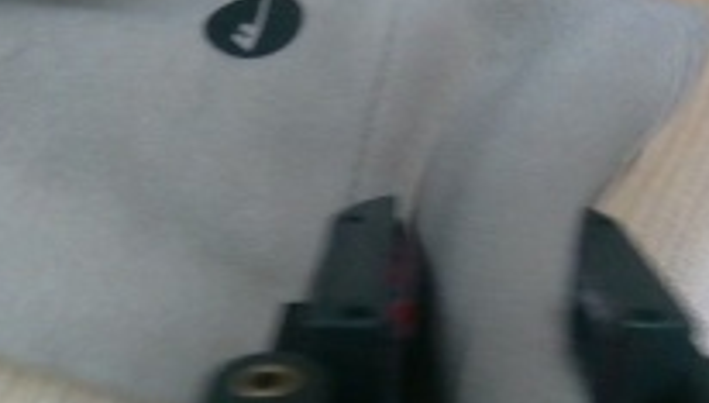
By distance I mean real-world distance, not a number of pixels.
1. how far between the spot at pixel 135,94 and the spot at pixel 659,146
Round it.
3 inches
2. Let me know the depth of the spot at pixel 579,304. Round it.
3 inches
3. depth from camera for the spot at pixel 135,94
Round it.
5 inches
